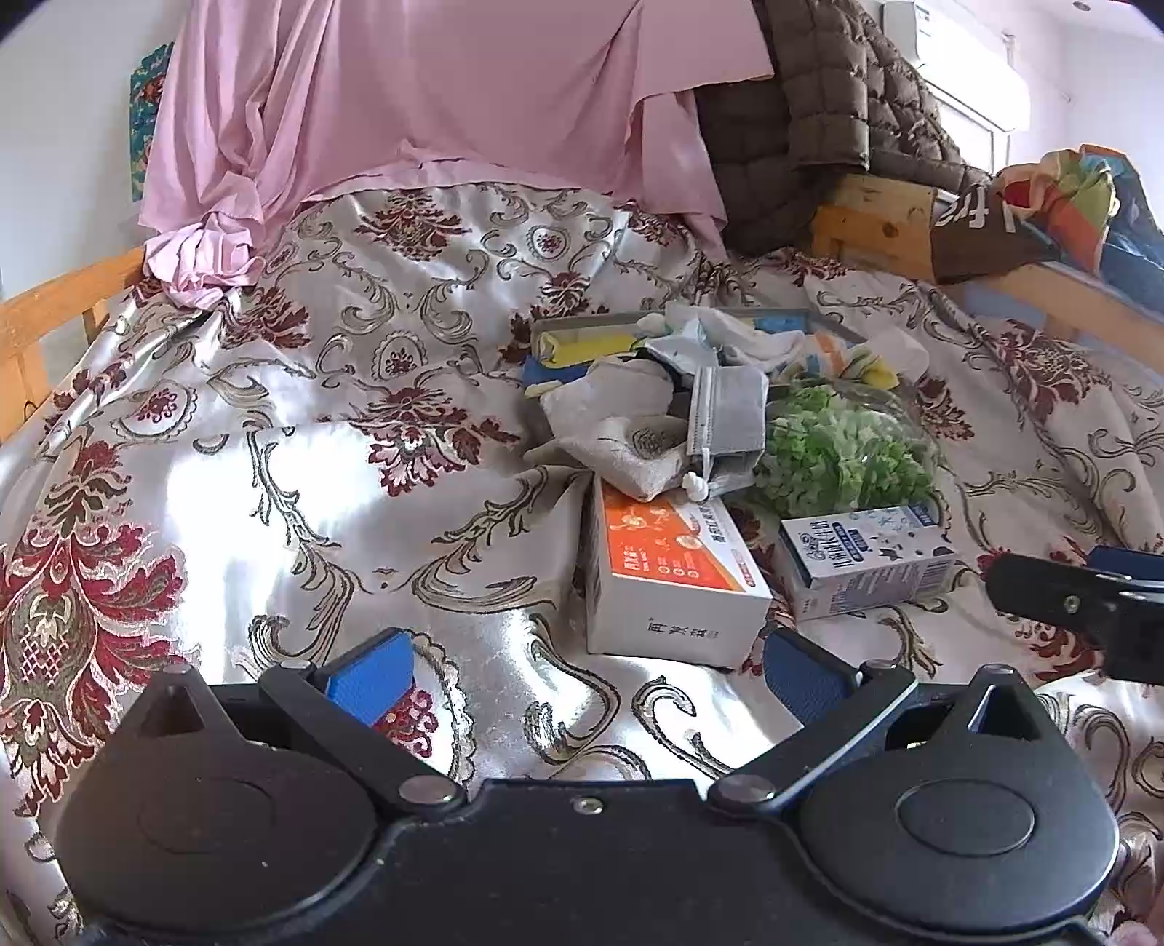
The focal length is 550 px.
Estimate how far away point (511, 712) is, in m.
0.196
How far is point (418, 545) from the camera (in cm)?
30.2
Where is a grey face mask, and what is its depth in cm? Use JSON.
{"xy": [727, 430], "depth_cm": 30.5}
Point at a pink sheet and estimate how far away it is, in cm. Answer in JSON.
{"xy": [436, 94], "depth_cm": 81.3}
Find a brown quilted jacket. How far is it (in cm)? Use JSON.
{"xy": [820, 103], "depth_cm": 62.8}
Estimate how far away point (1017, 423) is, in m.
0.400
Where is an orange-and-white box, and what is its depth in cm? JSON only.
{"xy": [669, 576], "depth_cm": 22.9}
